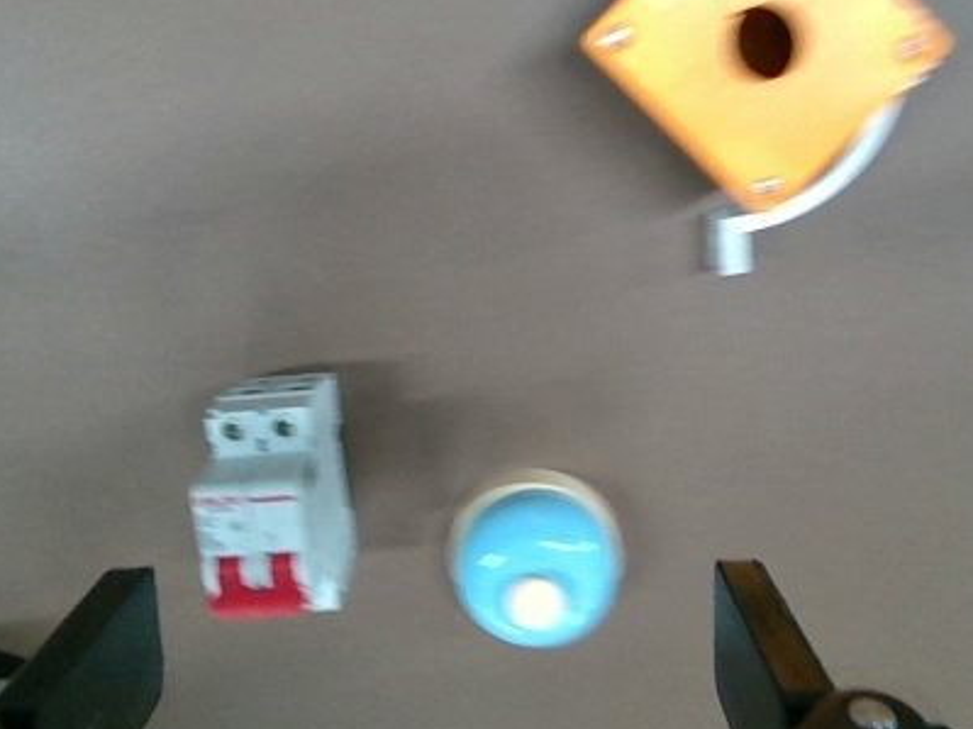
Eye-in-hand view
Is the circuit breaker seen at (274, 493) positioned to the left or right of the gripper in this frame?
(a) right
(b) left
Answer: b
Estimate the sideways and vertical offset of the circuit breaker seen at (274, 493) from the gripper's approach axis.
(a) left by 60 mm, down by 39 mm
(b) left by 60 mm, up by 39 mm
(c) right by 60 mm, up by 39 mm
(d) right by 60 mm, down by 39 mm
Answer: a
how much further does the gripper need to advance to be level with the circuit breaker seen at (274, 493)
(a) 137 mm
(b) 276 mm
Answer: a
